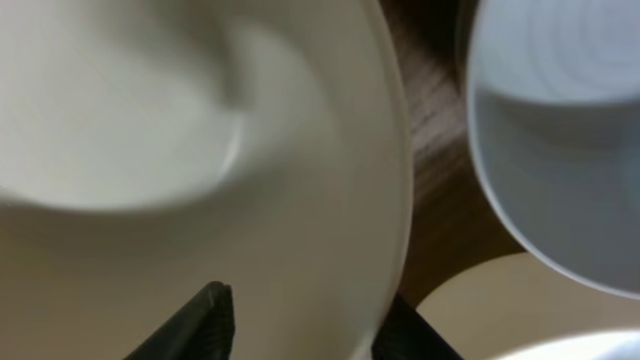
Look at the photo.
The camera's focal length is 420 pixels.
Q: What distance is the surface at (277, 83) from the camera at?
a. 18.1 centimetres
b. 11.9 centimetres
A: b
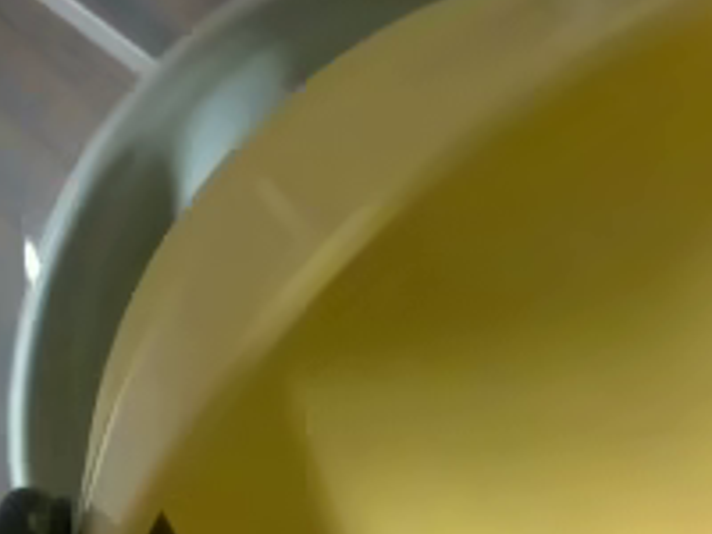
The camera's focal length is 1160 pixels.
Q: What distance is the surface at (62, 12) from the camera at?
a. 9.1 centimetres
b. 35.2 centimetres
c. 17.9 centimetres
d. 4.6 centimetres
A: c
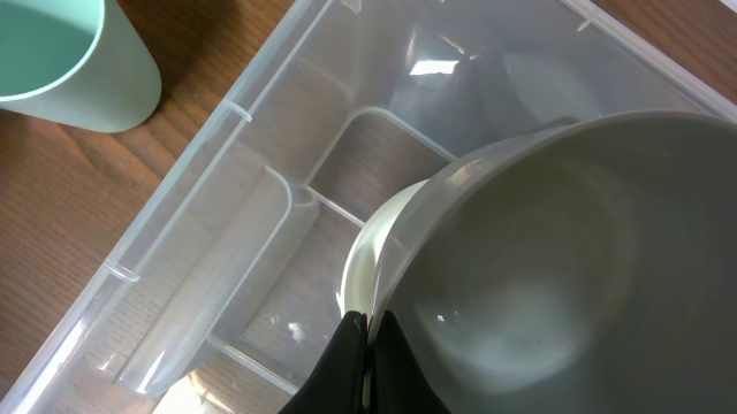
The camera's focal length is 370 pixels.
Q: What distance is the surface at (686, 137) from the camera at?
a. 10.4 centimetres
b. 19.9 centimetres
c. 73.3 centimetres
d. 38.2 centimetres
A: a
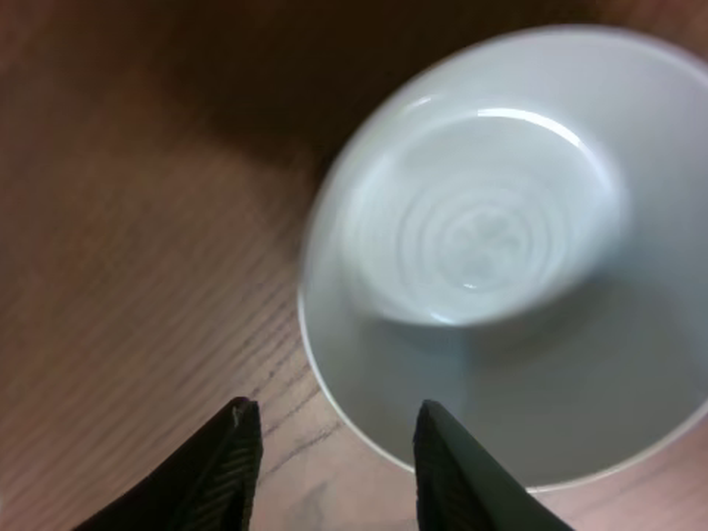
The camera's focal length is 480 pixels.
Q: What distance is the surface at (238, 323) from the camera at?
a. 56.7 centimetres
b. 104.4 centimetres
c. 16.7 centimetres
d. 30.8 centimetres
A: c
